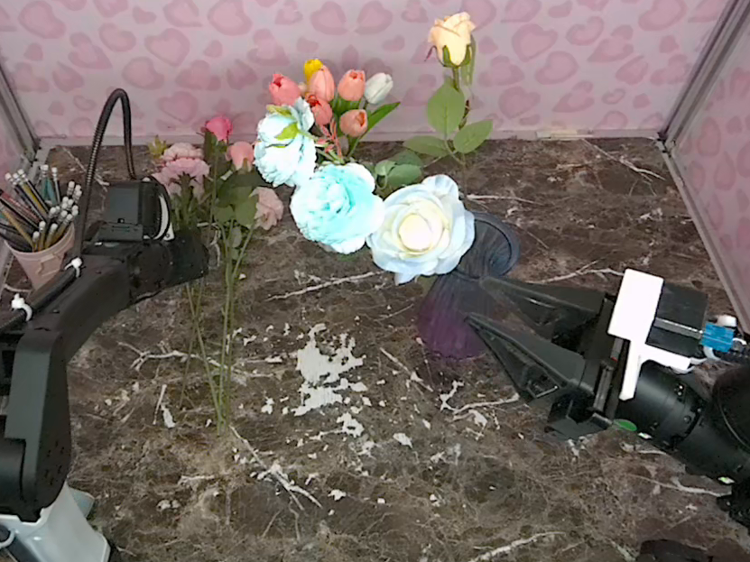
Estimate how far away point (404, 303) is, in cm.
101.3
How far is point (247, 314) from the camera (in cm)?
100.8
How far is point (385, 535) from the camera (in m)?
0.811
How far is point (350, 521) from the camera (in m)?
0.823
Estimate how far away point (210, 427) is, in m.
0.899
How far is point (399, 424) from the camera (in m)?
0.899
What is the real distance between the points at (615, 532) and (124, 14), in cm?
99.7
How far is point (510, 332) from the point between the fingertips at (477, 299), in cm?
3.4
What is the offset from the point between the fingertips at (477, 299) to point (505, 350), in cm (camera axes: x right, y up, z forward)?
1.9, -3.6, -0.2
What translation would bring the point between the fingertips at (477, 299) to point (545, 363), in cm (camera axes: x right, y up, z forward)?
3.5, -3.6, -3.6
